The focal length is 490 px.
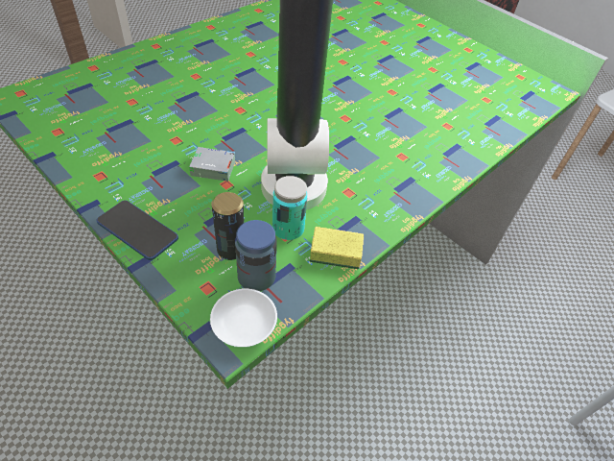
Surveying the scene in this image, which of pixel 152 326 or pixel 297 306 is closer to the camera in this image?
pixel 297 306

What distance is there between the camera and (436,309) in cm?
183.7

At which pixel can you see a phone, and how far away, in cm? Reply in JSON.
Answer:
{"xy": [137, 230], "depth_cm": 93.8}

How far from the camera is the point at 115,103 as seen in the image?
3.924ft

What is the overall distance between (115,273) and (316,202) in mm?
1139

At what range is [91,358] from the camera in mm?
1627

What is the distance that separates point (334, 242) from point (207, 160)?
340mm

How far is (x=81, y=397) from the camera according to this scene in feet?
5.067

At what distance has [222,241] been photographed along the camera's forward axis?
0.873 m

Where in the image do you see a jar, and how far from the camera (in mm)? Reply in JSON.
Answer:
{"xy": [256, 254], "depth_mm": 793}

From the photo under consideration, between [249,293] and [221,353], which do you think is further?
[249,293]

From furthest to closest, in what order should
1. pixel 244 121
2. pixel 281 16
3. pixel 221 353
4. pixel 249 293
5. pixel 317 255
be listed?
pixel 244 121 > pixel 317 255 > pixel 249 293 > pixel 221 353 > pixel 281 16

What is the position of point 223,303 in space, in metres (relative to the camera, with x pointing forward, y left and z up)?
(0.839, 0.143, -0.124)

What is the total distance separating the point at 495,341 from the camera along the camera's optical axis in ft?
5.793

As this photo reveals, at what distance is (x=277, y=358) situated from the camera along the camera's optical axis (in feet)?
5.474

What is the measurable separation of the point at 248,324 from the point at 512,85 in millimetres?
1049

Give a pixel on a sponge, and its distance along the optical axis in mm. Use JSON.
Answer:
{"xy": [337, 248], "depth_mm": 908}

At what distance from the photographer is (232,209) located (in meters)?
0.819

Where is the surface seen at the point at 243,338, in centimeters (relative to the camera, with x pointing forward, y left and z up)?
(81.0, 10.5, -17.8)

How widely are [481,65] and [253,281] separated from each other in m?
1.028

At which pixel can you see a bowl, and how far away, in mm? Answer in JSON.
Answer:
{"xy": [244, 317], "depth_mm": 836}
